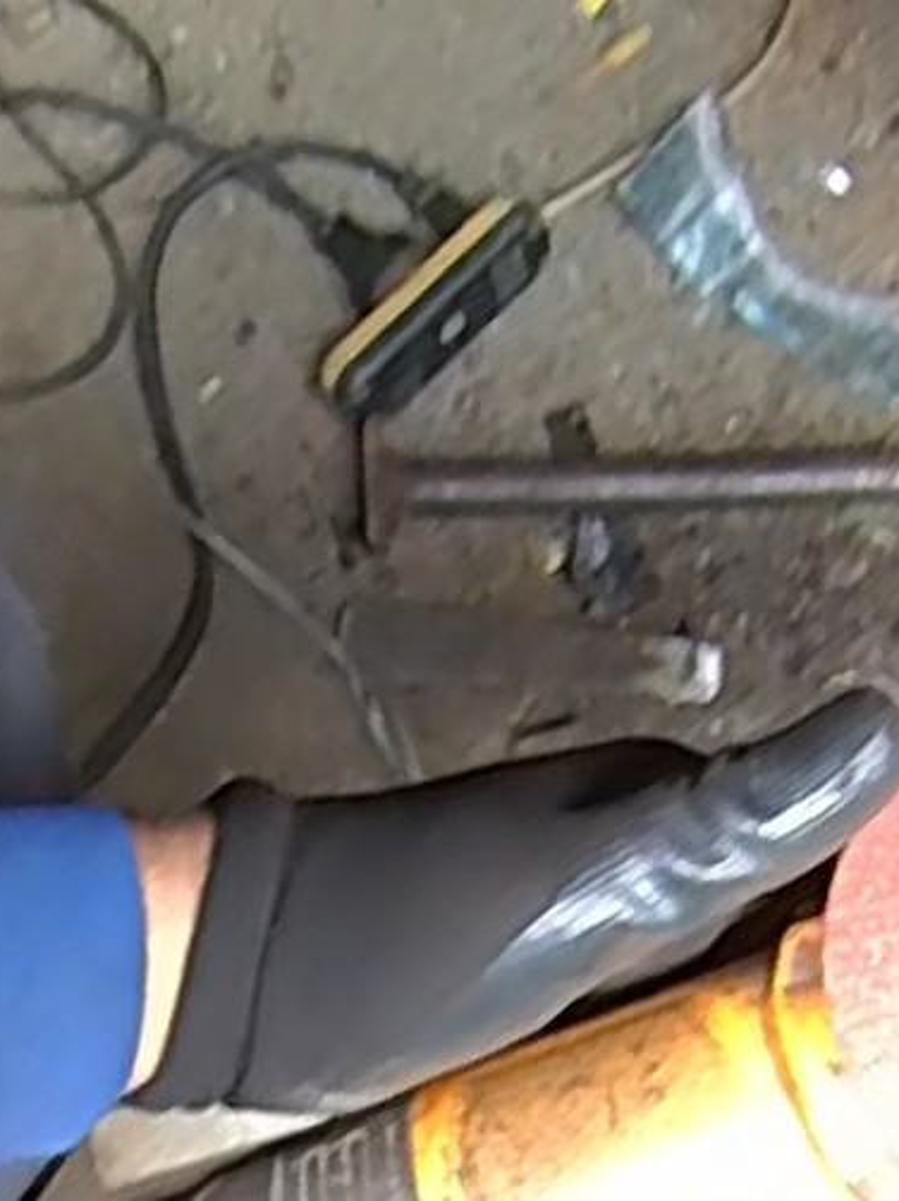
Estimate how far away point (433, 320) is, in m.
0.715
